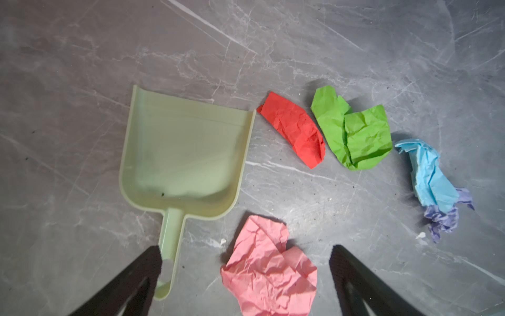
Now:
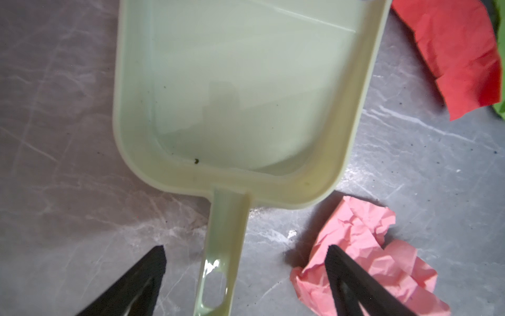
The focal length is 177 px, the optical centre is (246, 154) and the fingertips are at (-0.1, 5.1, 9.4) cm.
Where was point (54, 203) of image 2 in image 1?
[83, 219]
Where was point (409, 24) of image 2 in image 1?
[270, 122]
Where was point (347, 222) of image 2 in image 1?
[253, 232]
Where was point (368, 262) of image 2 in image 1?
[268, 259]
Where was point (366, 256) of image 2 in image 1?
[268, 256]
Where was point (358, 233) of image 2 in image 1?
[261, 239]
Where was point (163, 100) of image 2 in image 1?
[146, 162]
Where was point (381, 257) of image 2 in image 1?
[275, 256]
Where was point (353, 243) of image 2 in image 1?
[258, 246]
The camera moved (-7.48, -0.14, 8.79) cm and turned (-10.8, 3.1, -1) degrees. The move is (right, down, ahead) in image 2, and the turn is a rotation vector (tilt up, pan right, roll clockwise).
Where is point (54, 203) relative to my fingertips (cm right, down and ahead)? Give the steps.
Match in image 1: (83, 219)
Lens distortion: small, but non-square pixels can throw off triangulation
Estimated depth ≈ 11.0 cm
Right of the camera ≈ -12.0 cm
Down from the camera ≈ 2.8 cm
Offset = (right, down, depth) - fingertips = (-12.0, 2.8, 11.0) - (-0.1, 5.1, 9.4) = (-11.9, -2.3, 1.6) cm
Between the fingers? no
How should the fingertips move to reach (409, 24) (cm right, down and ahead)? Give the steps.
Match in image 1: (270, 122)
Lens distortion: small
With the camera's turn undone = (270, 122) rotated by (10.8, -3.1, 1) degrees = (262, 87)
Parallax in x = 262 - 409 = -147 px
Pixels from centre = 262 - 246 = 16 px
Depth = (focal length · move right - pixels from centre · move ahead) / parallax = (177 · (-7.48) - 16 · 8.79) / (-147) = (-1323.96 - 140.64) / (-147) = -1464.6 / (-147) = 10.0 cm
Right of the camera ≈ 9.3 cm
Down from the camera ≈ -6.8 cm
Offset = (right, down, depth) - fingertips = (9.3, -6.8, 10.0) - (-0.1, 5.1, 9.4) = (9.4, -11.9, 0.6) cm
Between the fingers? no
